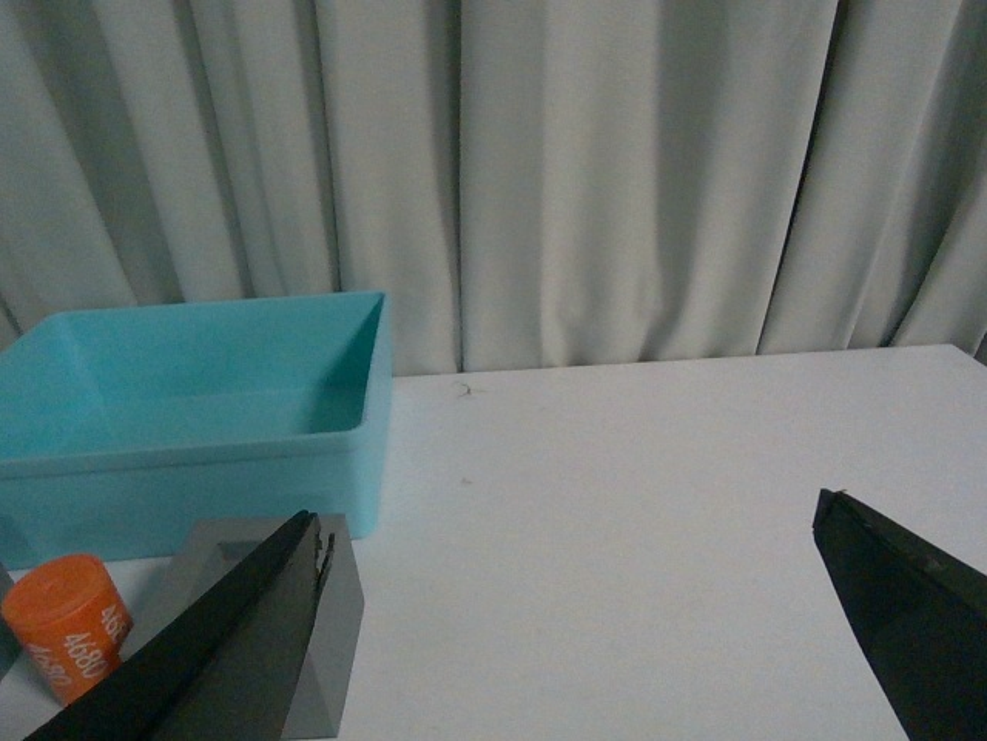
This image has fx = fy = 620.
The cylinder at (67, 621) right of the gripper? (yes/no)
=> no
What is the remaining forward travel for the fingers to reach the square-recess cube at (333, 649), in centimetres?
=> roughly 14.1 centimetres
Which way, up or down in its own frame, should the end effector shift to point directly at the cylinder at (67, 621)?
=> down
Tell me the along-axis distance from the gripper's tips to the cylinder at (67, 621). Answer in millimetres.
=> roughly 132 millimetres
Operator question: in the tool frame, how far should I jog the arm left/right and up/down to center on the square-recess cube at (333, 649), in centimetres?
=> 9.7 centimetres left and 22.9 centimetres down
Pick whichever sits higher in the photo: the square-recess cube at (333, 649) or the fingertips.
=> the fingertips
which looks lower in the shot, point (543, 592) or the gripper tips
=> point (543, 592)
